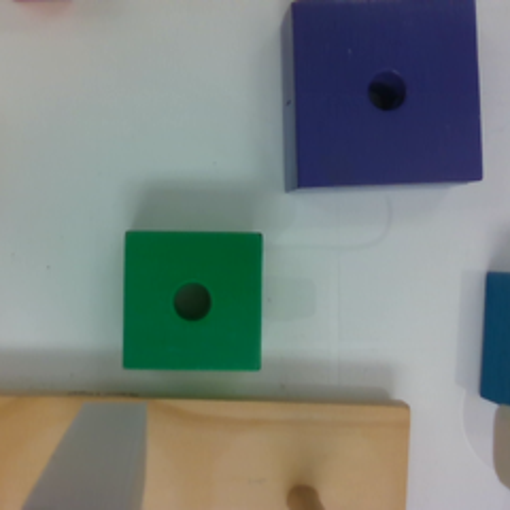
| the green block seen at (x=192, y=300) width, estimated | 5.6cm |
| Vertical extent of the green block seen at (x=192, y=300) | 3.0cm |
